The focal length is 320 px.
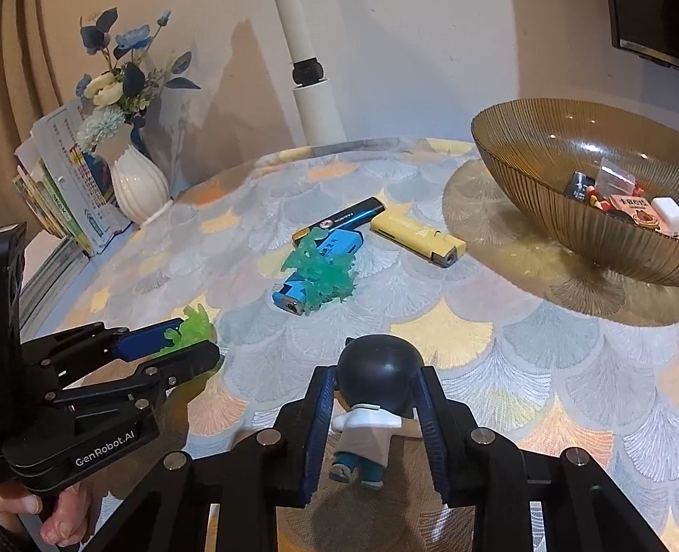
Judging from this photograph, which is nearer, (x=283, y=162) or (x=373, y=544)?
(x=373, y=544)

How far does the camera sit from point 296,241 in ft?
0.851

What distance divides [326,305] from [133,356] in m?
0.136

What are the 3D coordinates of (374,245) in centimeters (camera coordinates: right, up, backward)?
(2.6, 2.3, -24.2)

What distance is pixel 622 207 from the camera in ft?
0.564

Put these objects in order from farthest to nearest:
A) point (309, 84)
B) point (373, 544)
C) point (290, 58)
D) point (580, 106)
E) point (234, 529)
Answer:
point (290, 58), point (309, 84), point (580, 106), point (373, 544), point (234, 529)

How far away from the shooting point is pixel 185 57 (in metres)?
0.344

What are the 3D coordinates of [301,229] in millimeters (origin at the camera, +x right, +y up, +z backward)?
(-35, 42, -284)

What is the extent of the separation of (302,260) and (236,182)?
0.826 ft

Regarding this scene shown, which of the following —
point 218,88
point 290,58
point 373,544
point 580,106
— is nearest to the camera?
point 373,544

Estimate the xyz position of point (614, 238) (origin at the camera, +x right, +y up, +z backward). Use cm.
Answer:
(12.8, 2.0, -10.8)

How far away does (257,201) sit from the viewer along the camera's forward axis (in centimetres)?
34.2

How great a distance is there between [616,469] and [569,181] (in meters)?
0.255

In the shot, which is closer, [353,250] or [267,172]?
[353,250]

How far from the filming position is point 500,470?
0.056 m

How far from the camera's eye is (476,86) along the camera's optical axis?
1.071ft

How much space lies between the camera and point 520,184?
0.149 meters

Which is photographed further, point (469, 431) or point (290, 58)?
point (290, 58)

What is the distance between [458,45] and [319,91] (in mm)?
183

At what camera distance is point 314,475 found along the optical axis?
0.237 feet

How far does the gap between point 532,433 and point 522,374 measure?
32 mm

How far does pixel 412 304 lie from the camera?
189 mm

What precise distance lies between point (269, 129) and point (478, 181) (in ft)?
1.109
